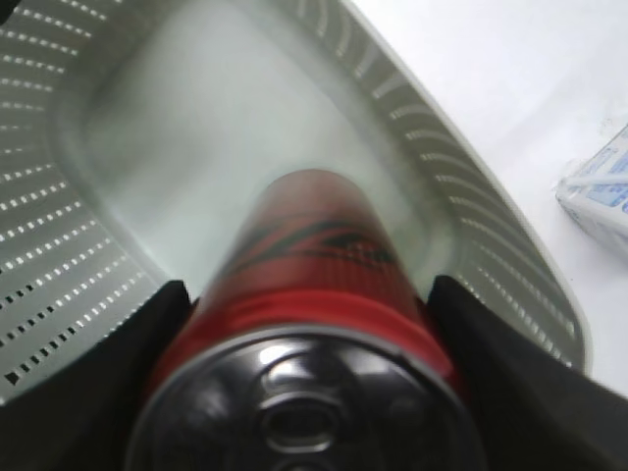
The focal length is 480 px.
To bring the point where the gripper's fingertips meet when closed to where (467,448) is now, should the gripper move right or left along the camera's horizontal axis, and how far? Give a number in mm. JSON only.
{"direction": "right", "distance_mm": 25}

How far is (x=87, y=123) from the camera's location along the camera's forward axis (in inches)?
10.10

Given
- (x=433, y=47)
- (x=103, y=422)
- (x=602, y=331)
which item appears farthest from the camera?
(x=602, y=331)

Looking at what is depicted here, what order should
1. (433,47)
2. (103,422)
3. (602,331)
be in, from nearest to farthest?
(103,422) → (433,47) → (602,331)

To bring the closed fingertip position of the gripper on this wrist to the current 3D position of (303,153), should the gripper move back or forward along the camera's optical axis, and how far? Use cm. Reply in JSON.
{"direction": "forward", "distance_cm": 13.5}

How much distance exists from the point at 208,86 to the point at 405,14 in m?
0.106

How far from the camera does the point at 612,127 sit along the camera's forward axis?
0.825ft

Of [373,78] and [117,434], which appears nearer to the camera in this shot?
[117,434]

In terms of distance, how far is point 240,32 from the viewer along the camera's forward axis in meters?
0.245

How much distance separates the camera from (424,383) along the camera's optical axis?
7.4cm

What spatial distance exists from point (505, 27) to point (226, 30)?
0.459ft

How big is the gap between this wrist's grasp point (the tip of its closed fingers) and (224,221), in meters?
0.156

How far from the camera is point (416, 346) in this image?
7.8cm

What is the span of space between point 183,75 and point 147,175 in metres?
0.057

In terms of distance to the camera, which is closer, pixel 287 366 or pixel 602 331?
pixel 287 366

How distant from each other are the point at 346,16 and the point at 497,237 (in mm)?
141

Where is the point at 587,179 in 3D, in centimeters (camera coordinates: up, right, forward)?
(2.0, 13.7, 24.6)

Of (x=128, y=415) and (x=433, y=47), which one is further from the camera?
(x=433, y=47)

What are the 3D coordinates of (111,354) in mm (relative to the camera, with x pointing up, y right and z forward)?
(-24, -36, 85)

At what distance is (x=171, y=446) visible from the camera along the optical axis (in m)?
0.074

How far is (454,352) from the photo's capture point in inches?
3.86

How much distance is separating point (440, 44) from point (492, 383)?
0.662 feet

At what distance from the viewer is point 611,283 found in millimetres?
271

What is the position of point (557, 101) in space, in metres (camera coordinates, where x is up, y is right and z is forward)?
(0.060, 0.124, 0.249)

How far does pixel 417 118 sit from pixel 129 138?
0.153 m

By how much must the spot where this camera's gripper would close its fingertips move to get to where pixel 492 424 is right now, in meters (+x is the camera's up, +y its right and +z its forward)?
(-0.009, 0.031, -0.039)

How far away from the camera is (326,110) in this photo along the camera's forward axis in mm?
252
